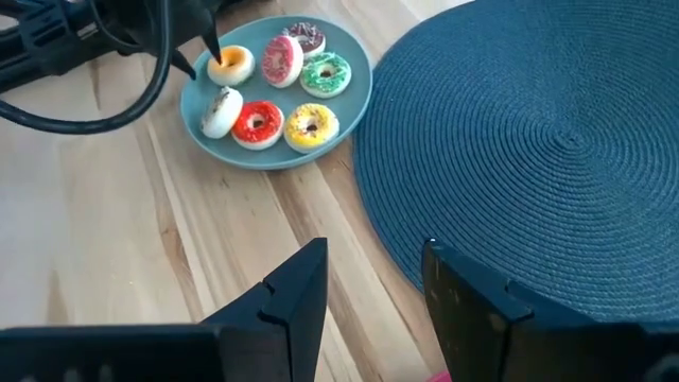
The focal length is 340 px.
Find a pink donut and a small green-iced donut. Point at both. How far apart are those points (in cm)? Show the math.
Pink donut: pixel (283, 54), depth: about 32.6 cm
Small green-iced donut: pixel (326, 69), depth: about 33.6 cm
Gap across the image: about 4.1 cm
Depth gap = 33.6 - 32.6 = 1.0 cm
Straight-line distance = sqrt(gap across the image^2 + depth gap^2) = sqrt(4.1^2 + 1.0^2) = 4.2 cm
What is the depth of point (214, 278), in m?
0.272
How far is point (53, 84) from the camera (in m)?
0.381
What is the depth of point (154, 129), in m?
0.342
